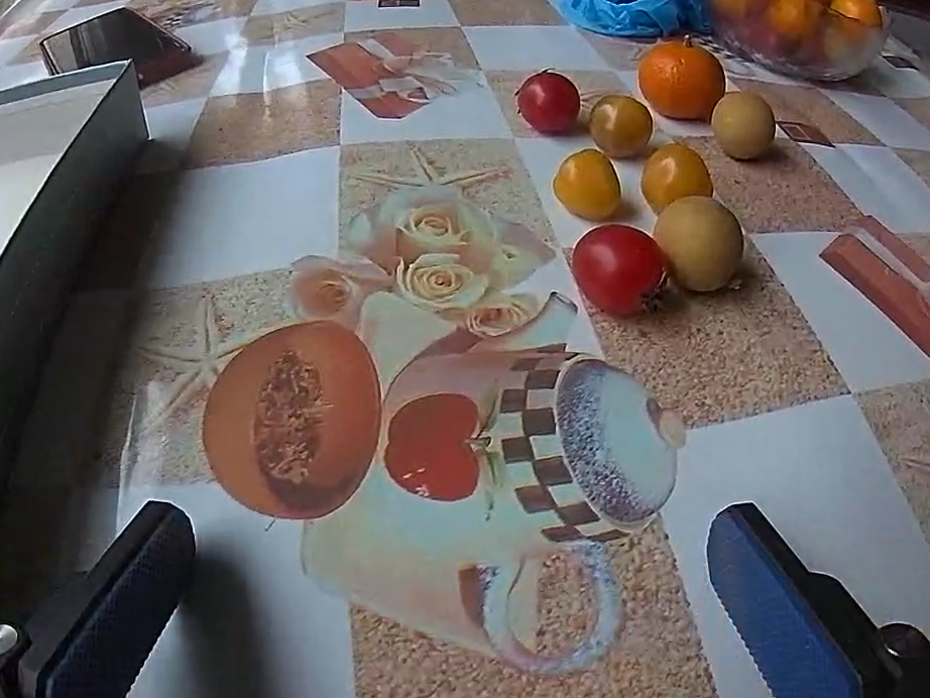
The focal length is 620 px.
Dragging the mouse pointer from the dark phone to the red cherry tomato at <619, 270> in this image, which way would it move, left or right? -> right
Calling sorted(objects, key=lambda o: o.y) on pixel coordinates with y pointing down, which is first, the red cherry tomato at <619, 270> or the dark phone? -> the dark phone
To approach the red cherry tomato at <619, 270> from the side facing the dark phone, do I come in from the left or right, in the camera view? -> left
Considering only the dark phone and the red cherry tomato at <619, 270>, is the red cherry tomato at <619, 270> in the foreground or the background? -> the foreground
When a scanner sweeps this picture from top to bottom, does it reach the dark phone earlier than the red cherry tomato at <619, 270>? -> yes
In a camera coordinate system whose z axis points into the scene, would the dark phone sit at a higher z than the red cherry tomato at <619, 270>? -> yes
